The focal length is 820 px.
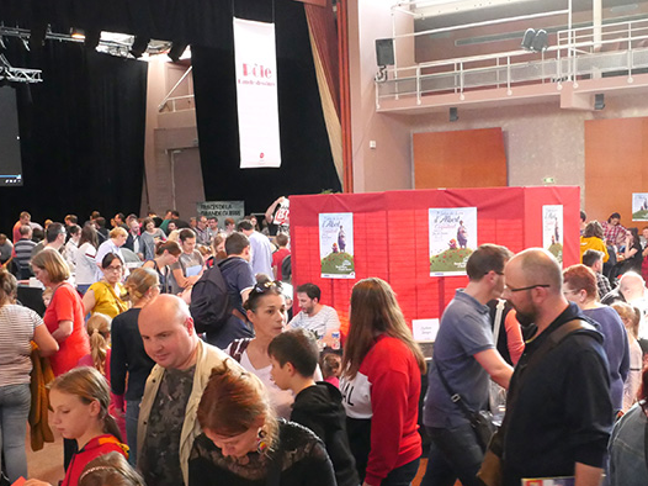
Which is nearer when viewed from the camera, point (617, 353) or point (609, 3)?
point (617, 353)

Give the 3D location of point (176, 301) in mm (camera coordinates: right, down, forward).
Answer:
(-478, 194, 2681)

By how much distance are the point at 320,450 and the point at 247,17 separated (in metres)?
13.6

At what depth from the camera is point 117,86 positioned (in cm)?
2297

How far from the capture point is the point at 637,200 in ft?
54.6

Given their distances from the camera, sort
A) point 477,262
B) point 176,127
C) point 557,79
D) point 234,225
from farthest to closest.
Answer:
1. point 176,127
2. point 557,79
3. point 234,225
4. point 477,262

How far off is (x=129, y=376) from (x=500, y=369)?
1.75 meters

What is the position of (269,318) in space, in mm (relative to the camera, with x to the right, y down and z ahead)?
(-245, 344, 3672)

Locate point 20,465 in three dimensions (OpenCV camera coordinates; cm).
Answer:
(-168, 124, 452)

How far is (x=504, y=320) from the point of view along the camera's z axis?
428cm

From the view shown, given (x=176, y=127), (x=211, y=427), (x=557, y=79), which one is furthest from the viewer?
(x=176, y=127)

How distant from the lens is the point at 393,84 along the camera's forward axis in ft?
58.4

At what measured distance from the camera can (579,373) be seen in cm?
237

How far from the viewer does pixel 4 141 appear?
65.8ft

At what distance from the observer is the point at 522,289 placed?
2.47 metres

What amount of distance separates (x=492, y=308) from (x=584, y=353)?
2.21 m

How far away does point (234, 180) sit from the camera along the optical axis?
18.9 metres

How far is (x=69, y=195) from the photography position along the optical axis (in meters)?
22.0

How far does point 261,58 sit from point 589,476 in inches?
404

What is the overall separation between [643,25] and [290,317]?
15.3 meters

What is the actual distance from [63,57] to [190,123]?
3.54 meters

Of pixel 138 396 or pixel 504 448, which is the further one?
pixel 138 396

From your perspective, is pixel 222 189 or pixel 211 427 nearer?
pixel 211 427
